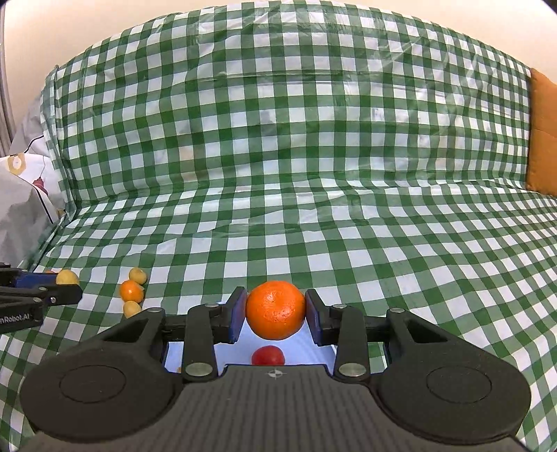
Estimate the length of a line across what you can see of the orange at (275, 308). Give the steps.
Actual size ≈ 3.3 cm
Opposite edges: (275, 280), (275, 340)
Size in pixels = 340 - 280 = 60 px
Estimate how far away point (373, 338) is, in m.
0.088
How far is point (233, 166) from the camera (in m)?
0.562
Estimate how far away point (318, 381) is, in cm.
5.2
